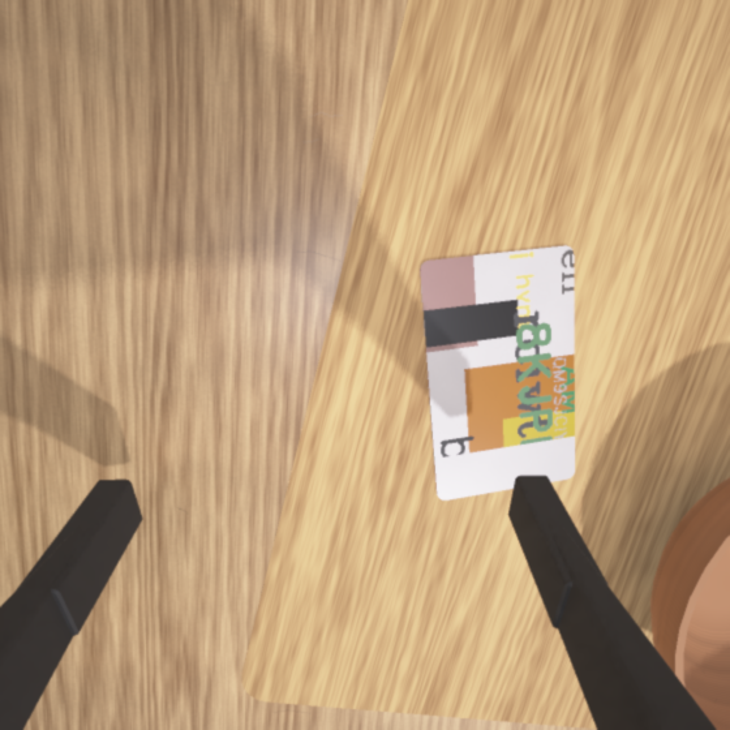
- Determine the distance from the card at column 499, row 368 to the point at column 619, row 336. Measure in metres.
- About 0.047 m.
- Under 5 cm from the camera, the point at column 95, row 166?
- Nope.
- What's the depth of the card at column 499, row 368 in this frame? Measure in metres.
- About 0.155 m.
